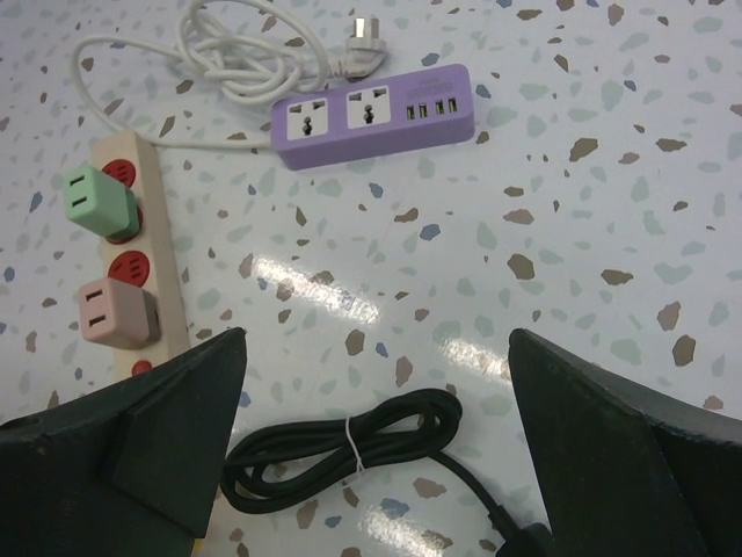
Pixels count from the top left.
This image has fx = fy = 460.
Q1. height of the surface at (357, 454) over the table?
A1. roughly 2.2 cm

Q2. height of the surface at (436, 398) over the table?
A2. roughly 3.2 cm

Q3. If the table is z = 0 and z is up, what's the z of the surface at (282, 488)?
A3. roughly 2.2 cm

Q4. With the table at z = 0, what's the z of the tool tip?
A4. roughly 17.4 cm

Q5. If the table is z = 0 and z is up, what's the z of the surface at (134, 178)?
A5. roughly 3.1 cm

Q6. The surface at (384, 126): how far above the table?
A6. roughly 3.0 cm

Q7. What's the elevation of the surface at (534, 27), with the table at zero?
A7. roughly 0.0 cm

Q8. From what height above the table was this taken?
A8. roughly 31.9 cm

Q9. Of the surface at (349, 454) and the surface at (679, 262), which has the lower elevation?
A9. the surface at (679, 262)

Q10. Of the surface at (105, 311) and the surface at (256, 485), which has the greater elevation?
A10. the surface at (105, 311)

